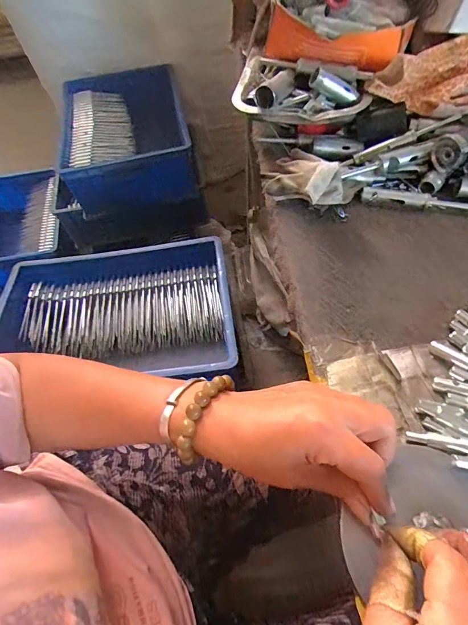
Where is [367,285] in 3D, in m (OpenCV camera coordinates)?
(0.142, -0.028, 0.382)

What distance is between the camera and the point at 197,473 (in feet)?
1.321

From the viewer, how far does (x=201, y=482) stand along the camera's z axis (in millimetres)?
399

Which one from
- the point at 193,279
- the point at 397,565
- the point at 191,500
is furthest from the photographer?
the point at 193,279

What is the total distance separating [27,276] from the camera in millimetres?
690

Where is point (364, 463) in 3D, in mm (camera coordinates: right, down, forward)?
(86, 100, 237)

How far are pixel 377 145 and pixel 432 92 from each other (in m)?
0.096

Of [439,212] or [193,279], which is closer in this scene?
[439,212]

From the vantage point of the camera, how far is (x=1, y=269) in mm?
1039

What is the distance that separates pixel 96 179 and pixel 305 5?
52.3 cm

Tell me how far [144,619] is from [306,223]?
1.401 feet

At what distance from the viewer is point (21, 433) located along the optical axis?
1.013ft

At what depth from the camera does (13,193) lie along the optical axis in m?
1.201

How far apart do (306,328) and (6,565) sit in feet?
0.962

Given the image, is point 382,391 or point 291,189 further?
point 291,189

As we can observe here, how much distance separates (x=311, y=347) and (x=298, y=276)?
3.48 inches

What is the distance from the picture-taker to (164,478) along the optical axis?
0.410 m

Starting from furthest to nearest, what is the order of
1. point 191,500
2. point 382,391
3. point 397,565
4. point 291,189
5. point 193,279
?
point 193,279 > point 291,189 > point 191,500 > point 382,391 > point 397,565

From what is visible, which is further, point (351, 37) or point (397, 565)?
point (351, 37)

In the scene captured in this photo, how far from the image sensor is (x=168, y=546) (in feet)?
1.280

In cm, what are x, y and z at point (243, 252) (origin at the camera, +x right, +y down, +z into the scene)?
(2.9, -17.6, 105.9)

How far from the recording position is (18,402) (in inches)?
12.60

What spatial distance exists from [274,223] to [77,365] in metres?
0.280
